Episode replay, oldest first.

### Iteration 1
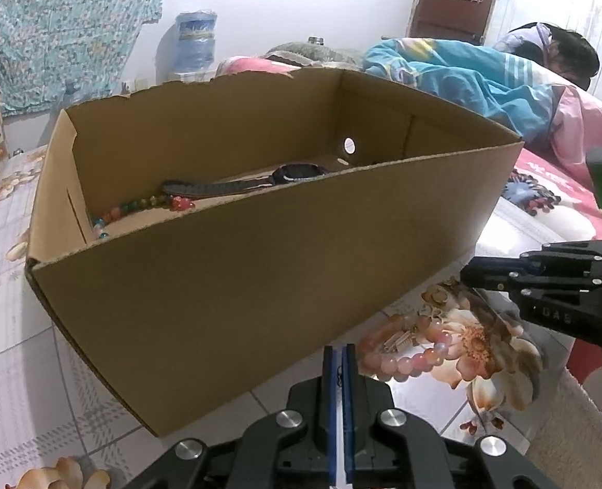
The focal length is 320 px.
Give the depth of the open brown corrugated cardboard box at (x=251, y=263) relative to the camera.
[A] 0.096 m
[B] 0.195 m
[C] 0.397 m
A
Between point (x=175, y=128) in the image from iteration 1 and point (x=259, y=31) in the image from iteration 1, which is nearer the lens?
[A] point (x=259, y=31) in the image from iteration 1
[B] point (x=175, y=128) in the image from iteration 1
B
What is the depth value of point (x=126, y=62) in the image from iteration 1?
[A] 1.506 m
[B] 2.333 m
A

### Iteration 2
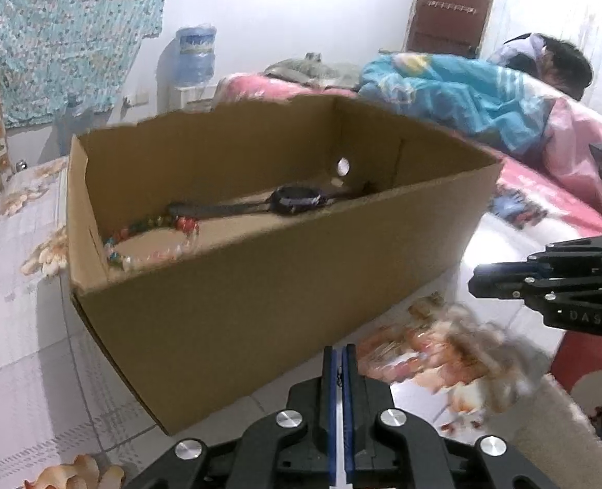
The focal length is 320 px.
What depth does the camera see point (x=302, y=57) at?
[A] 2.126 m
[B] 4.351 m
A
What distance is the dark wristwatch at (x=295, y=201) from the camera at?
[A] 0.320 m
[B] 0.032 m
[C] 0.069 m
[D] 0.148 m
A
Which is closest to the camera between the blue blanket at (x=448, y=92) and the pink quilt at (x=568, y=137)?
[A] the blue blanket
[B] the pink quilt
B
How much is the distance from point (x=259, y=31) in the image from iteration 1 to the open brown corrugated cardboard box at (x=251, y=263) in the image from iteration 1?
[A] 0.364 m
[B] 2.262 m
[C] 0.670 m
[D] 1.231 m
B
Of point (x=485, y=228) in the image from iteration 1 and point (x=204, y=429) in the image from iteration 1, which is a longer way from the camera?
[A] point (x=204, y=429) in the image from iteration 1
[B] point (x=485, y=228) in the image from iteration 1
B
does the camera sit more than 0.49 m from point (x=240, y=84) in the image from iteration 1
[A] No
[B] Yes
A
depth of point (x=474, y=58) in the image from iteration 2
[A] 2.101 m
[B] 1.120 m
A
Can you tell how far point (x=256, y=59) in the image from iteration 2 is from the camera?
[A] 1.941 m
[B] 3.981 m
A
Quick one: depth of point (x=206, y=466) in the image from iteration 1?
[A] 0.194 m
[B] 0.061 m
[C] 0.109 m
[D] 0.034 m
B
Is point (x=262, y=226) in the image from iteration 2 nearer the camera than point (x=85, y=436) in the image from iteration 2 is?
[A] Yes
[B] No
B
